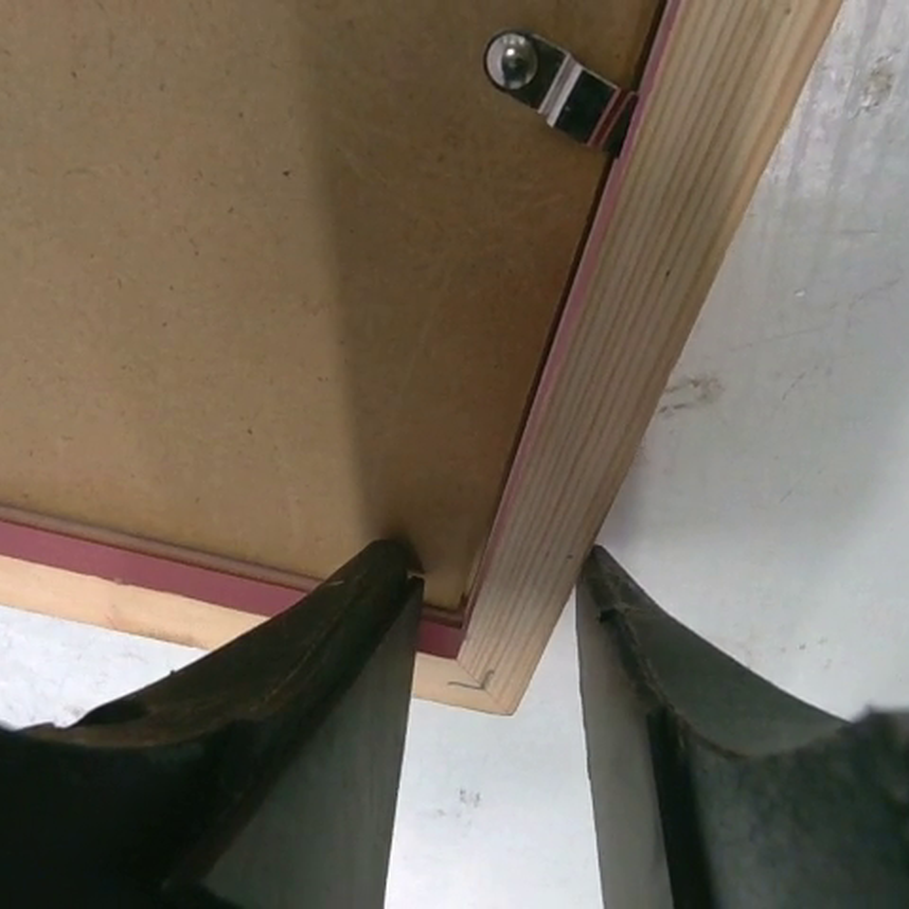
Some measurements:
Let me know the depth of the brown backing board near (x=152, y=245).
A: 19.3 cm B: 54.6 cm C: 11.5 cm D: 32.5 cm
Answer: C
How long is the metal clip near (x=531, y=67) at its longest point?
Answer: 1.9 cm.
